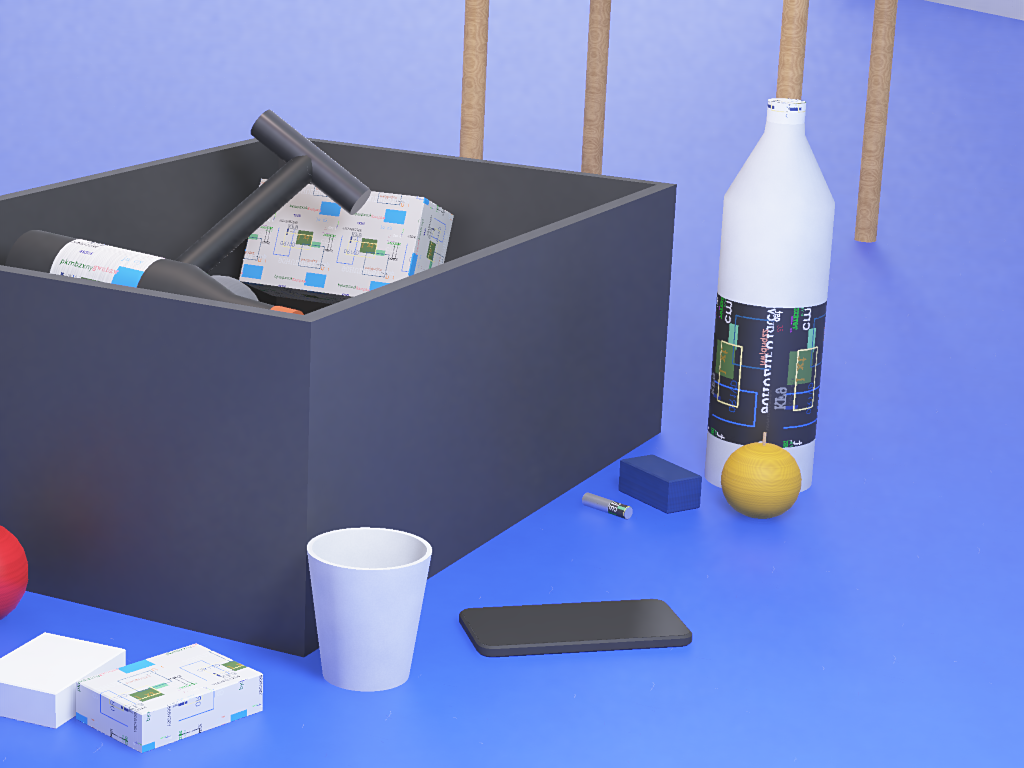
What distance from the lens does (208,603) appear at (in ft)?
4.67

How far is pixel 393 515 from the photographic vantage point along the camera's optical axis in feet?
4.86

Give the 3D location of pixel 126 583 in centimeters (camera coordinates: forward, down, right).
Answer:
(144.9, 13.2, -25.4)

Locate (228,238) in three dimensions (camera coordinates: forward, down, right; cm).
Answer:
(176.2, -11.7, -22.7)

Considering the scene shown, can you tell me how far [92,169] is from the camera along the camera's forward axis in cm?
303.6

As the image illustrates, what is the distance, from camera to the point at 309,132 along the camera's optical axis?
135.06 inches

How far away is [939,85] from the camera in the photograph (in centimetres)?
434.2

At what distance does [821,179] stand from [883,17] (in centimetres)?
104.8

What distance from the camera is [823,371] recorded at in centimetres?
215.0

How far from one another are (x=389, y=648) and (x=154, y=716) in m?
0.16

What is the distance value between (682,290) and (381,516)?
3.475 feet

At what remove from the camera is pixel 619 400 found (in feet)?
5.98

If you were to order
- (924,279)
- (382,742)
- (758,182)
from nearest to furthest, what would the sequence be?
(382,742)
(758,182)
(924,279)

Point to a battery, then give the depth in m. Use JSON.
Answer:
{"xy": [607, 505], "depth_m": 1.696}

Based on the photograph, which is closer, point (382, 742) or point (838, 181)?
point (382, 742)

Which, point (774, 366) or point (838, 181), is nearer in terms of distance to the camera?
point (774, 366)

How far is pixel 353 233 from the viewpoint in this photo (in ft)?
6.23

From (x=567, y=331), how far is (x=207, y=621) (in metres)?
0.41
